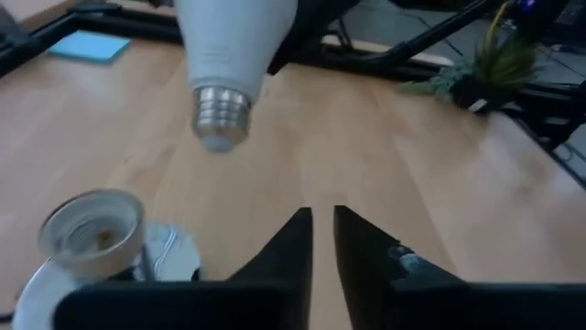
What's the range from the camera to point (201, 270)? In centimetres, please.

About 20.8 centimetres from the camera.

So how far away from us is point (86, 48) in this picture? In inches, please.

About 15.6 inches from the camera.

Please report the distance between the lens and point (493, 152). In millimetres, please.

It's about 410 millimetres away.

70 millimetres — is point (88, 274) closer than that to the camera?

No

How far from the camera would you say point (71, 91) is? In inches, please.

That's 12.9 inches.

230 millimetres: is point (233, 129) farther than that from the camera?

No

